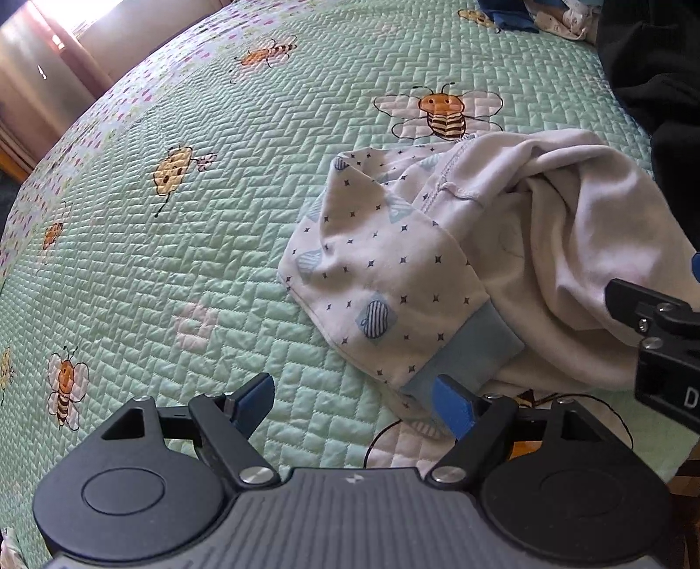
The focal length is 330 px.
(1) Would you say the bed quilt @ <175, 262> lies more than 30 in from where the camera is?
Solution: No
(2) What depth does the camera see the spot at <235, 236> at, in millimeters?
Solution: 287
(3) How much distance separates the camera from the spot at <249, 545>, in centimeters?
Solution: 4
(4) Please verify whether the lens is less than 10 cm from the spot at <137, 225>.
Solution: No
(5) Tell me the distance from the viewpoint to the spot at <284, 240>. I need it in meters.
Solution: 0.27
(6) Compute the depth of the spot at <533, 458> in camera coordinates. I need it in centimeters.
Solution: 6
